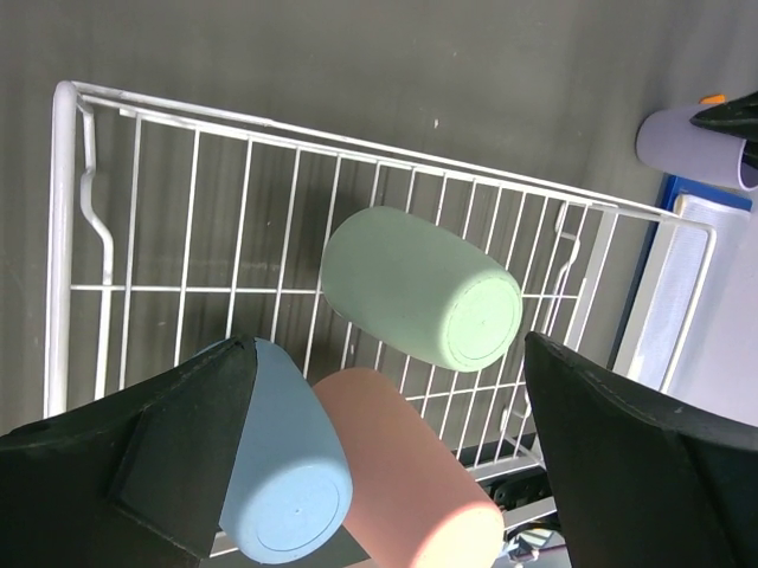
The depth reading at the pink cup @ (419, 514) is 21.3 centimetres.
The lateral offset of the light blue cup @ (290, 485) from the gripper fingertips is 3.9 centimetres left.
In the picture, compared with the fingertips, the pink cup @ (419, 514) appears lower.
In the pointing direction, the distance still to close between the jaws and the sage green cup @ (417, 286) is 5.7 centimetres.
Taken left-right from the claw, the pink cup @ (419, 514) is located 1.5 centimetres right.
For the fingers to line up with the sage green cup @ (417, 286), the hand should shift 1.4 centimetres right.
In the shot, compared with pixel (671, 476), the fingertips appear higher.
